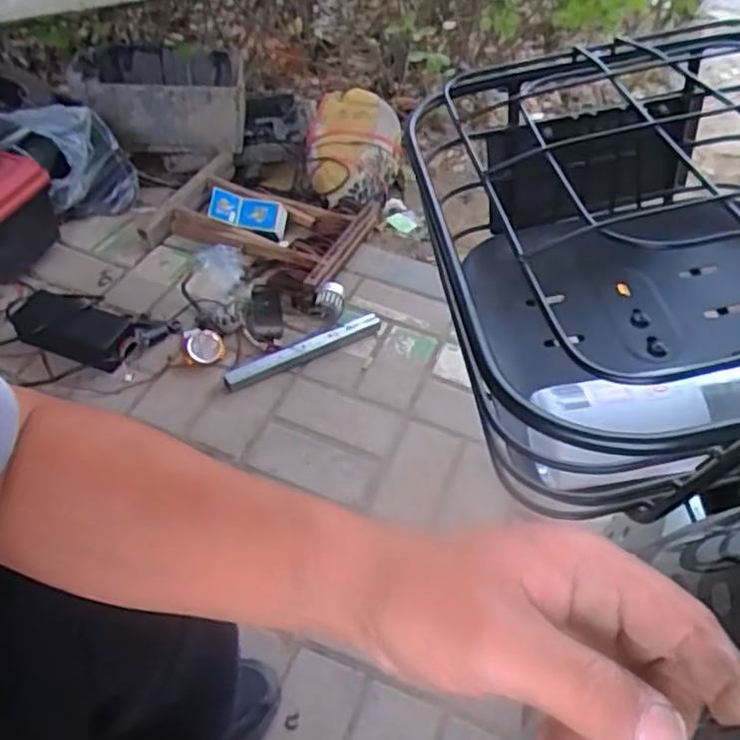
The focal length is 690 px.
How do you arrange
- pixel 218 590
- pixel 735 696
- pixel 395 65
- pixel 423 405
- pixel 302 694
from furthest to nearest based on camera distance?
pixel 395 65
pixel 423 405
pixel 302 694
pixel 218 590
pixel 735 696

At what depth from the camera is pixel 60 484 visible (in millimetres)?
321

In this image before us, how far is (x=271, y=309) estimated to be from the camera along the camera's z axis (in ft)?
3.937

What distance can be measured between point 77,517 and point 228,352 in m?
0.854

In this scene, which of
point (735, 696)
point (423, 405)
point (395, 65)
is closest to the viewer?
point (735, 696)

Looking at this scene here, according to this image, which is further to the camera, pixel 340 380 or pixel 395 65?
pixel 395 65

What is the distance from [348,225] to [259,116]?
1.658 ft

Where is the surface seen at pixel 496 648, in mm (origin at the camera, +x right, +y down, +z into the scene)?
(36, 80, 199)

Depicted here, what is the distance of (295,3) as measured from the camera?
1632mm

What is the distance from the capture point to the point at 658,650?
21.1 cm

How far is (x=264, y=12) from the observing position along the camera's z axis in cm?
168.1

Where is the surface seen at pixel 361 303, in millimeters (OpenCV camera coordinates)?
(-16, -122, 1274)

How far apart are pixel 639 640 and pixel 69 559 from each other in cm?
25.2

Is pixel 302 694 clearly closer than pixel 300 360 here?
Yes

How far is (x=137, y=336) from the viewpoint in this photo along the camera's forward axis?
3.707 ft

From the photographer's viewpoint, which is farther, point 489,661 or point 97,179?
point 97,179

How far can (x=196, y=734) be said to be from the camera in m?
0.574

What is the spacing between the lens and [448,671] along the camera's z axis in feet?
0.684

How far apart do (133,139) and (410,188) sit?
61.1 centimetres

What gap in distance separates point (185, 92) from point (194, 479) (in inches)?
51.14

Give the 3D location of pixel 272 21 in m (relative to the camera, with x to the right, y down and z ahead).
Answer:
(-0.238, -0.853, 1.688)

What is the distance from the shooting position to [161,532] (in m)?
0.295

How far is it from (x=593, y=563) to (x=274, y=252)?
1143 mm
